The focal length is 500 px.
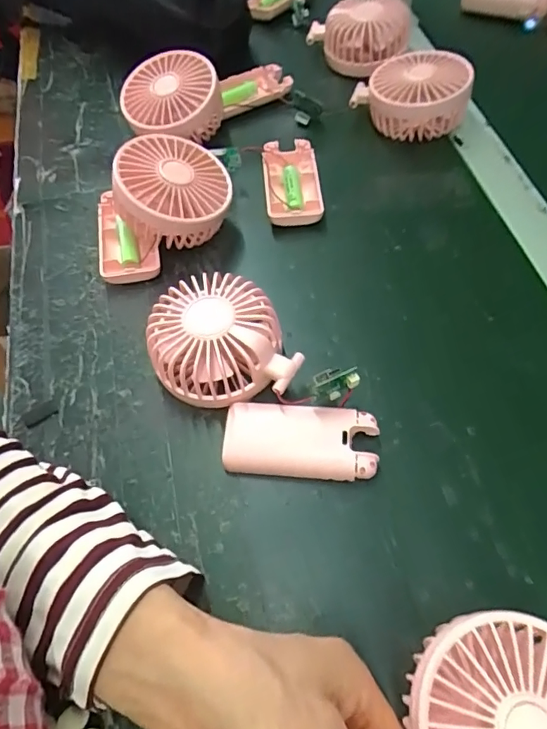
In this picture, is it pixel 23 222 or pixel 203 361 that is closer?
pixel 203 361

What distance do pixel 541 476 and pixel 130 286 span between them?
31.6cm

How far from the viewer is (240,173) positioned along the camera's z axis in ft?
1.427

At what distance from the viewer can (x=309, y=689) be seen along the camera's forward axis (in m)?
0.194

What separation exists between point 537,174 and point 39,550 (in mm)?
777

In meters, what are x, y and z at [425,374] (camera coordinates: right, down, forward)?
(0.103, 0.007, 0.337)

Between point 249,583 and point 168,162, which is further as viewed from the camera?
point 168,162

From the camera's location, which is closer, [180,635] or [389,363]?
[180,635]

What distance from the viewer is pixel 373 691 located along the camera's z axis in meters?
0.221

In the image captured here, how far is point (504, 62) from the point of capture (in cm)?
61.1

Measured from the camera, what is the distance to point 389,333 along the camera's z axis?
35.6cm

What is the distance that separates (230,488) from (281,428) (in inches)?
1.92

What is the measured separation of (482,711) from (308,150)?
16.18 inches

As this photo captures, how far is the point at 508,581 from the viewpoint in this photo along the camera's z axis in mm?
273

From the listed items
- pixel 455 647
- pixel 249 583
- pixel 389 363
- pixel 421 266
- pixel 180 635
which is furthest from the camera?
pixel 421 266

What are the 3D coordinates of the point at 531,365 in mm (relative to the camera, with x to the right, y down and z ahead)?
(174, 1, 334)

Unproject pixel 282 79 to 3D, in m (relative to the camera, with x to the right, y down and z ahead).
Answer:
(0.009, -0.287, 0.499)

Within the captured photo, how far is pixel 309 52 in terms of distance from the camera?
559 mm

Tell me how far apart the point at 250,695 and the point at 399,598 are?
0.117m

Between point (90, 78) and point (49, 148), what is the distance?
0.363 ft

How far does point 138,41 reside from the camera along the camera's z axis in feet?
1.737

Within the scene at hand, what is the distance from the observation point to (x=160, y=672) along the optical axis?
0.633ft

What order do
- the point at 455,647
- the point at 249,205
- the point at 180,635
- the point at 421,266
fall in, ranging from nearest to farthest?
the point at 180,635
the point at 455,647
the point at 421,266
the point at 249,205
